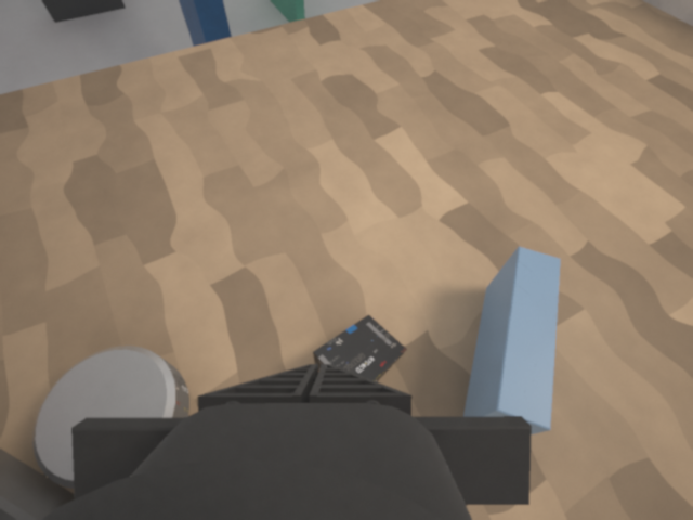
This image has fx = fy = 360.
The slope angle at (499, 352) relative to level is 89°.
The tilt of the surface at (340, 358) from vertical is 59°.
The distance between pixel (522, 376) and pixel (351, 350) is 11.2 cm.
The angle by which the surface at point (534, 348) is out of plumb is 90°.
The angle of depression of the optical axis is 59°.
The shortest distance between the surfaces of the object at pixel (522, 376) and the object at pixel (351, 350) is 5.1 cm.
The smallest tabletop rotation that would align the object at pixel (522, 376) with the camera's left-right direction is 70°.
